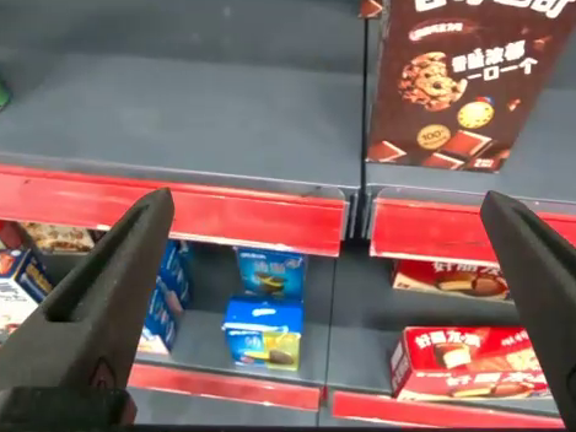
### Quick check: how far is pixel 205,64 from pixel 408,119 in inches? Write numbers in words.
eight inches

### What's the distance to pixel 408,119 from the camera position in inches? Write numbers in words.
nine inches

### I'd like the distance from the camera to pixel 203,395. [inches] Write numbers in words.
twenty-four inches

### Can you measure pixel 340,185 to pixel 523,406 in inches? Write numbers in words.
nineteen inches

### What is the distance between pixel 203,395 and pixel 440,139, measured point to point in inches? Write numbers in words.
twenty-one inches

